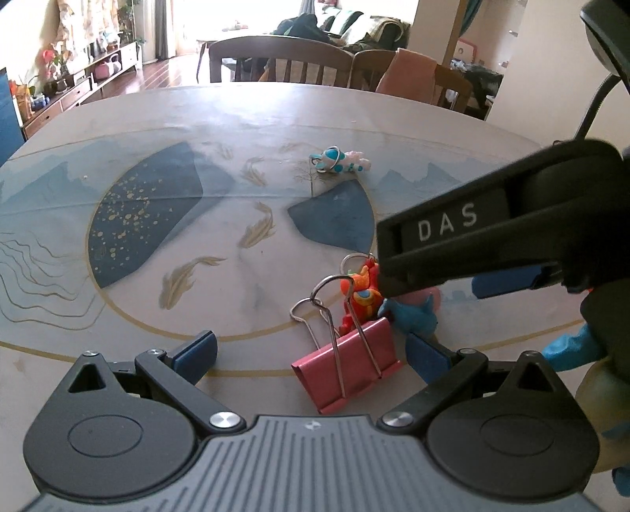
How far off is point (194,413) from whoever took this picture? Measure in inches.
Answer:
2.4 in.
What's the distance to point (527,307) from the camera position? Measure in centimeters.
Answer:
19.3 cm.
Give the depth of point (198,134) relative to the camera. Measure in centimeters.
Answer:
29.0 cm.
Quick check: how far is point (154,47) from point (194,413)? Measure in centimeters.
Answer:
469.7 cm.
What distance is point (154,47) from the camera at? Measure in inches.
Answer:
112.5 in.
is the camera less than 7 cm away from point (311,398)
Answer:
No.
